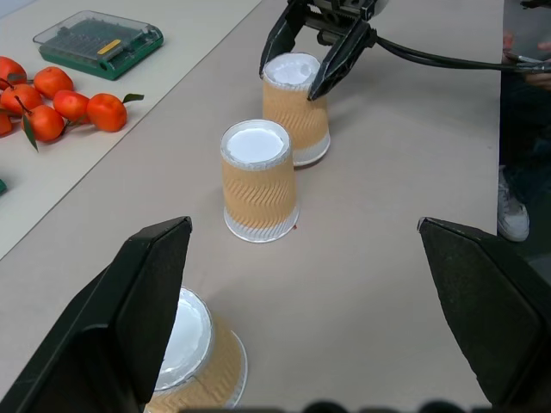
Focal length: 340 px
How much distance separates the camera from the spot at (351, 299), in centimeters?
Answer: Its depth is about 26 centimeters.
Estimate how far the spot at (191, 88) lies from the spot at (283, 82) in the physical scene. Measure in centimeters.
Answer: roughly 20 centimeters
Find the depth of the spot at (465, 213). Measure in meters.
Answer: Somewhere near 0.31 meters.
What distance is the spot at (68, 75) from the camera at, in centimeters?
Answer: It's roughly 48 centimeters from the lens.
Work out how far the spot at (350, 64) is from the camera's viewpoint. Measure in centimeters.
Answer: Around 29 centimeters.
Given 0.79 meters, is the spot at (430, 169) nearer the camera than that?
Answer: Yes
